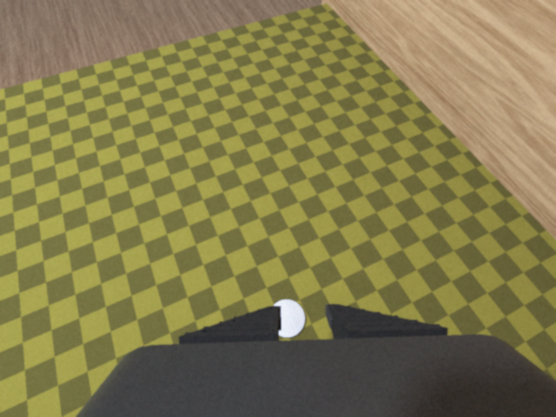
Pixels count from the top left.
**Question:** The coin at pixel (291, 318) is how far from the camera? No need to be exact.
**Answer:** Its depth is about 212 millimeters.

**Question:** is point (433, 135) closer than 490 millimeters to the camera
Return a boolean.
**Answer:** true

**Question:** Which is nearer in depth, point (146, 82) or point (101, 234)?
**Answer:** Point (101, 234) is nearer the lens.

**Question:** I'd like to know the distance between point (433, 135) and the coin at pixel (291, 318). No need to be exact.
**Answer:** ~221 millimeters

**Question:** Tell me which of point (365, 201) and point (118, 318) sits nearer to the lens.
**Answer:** The nearer one is point (118, 318).

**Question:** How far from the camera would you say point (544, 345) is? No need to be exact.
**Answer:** I'd estimate 208 millimeters.

